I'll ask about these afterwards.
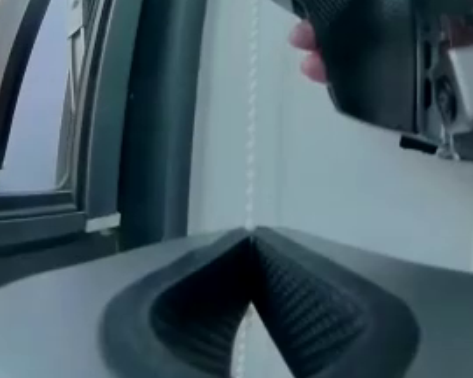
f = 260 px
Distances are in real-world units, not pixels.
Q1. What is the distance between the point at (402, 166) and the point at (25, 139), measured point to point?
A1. Somewhere around 41.4 cm.

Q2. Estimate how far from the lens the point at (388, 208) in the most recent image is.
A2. The depth is 18.5 cm.

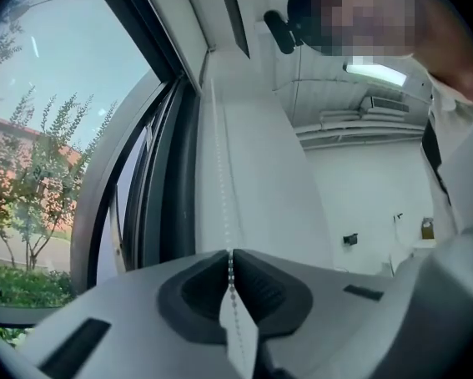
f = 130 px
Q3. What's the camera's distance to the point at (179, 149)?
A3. It's about 24.7 cm away.

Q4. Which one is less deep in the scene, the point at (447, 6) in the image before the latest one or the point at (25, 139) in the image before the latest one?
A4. Looks like the point at (447, 6) in the image before the latest one.

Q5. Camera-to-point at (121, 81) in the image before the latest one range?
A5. 19.3 cm or so.

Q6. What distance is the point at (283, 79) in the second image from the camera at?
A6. Around 121.3 cm.

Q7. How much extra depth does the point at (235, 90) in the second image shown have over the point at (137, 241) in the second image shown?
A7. Estimated 21.1 cm.

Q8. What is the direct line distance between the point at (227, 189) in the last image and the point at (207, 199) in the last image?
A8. Looks like 4.1 cm.

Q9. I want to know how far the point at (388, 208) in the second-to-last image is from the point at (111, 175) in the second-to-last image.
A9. Best guess: 21.3 cm.

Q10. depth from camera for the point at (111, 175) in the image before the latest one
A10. Around 20.5 cm.

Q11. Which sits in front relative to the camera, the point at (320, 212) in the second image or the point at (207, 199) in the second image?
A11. The point at (320, 212) in the second image, by the look of it.

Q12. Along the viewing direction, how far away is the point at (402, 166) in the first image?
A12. Around 17.6 cm.

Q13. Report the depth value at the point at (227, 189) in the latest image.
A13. Around 23.6 cm.

